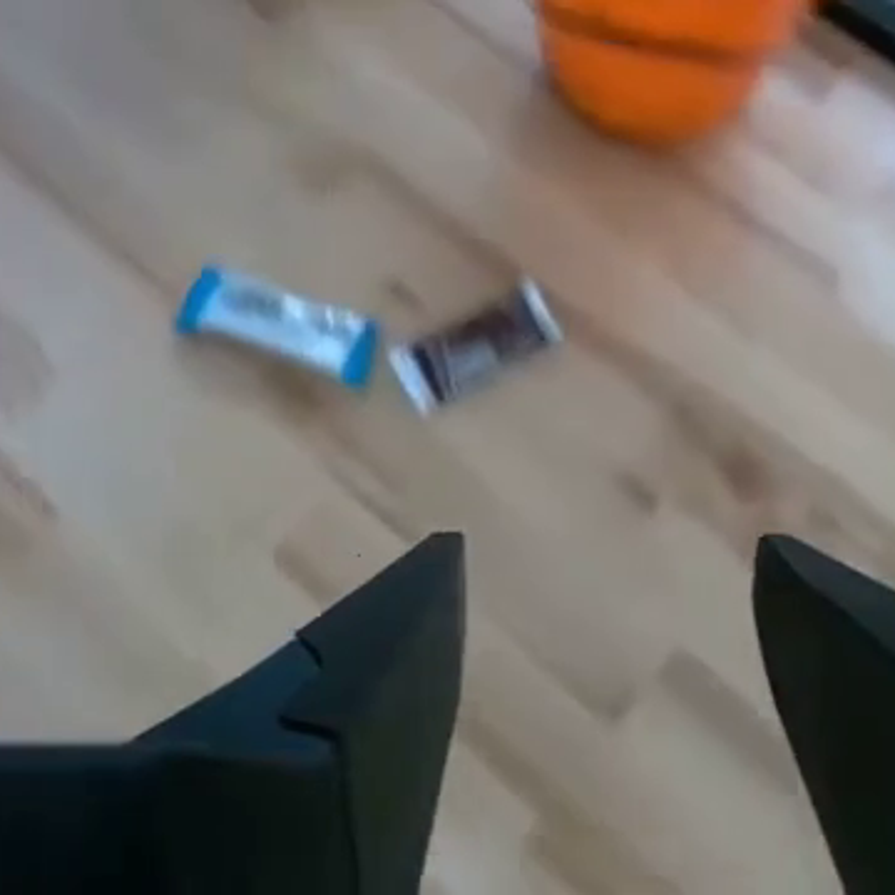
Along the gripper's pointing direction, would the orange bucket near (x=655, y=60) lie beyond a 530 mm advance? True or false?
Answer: false
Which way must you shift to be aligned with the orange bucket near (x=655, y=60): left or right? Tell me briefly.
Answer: Going by the photo, right.
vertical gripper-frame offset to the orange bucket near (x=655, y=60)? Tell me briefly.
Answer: Move 85 mm up.
